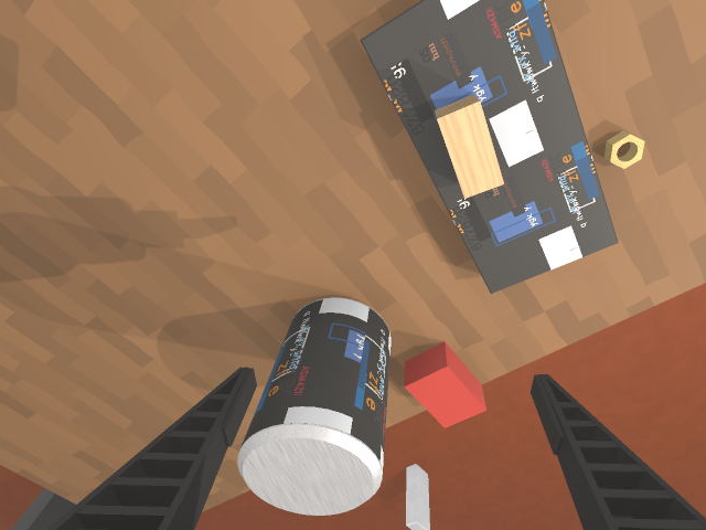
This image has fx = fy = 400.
Input: How far is the block at pixel 470,146 located from the nut at pixel 630,155, in cm? Round it. Reply in plain English.
Output: Roughly 10 cm.
Input: Distance of the can at pixel 322,412 from the lens, in cm? Round it. Reply in plain English.
Output: Approximately 20 cm.
Input: what depth is the block at pixel 470,146 at
Answer in cm. Round it. Reply in plain English.
Output: 18 cm, roughly.
Input: the depth at the box at pixel 521,122, in cm? Round it. Reply in plain English.
Output: Its depth is about 19 cm.
Input: Could you figure out which of the surface at 459,481 and the surface at 290,193 is farther away? Reply in plain English.
Output: The farther one is the surface at 459,481.
Input: Could you check which is nearer to the camera, the surface at 503,69 or the nut at pixel 630,155? Reply in plain English.
Output: I'd say the surface at 503,69.
Input: Compute the depth of the surface at 374,307 in camera coordinates. Answer in cm. Round it. Reply in plain English.
Output: Maybe 28 cm.
